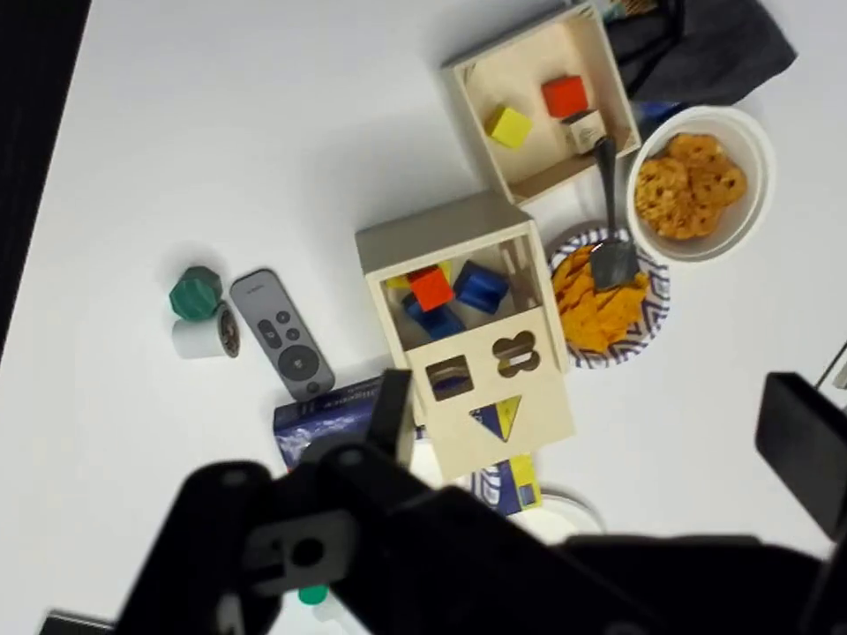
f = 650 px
Along whichever side is longest, how long is the remote at x=281, y=333? Roughly is fine. Spell it out.

fourteen centimetres

How wide is the remote at x=281, y=333, for grasping purposes? Roughly is fine. Spell it out.

five centimetres

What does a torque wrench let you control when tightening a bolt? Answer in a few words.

How much turning force is applied

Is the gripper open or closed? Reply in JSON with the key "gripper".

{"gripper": "open"}

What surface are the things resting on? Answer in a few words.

A plain white tabletop

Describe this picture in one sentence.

A robot gripper is seen above a white surface holding a wooden shape-sorter box with coloured blocks, a grey remote, a bowl of cookies, and a patterned bowl of orange chips with a dark utensil.

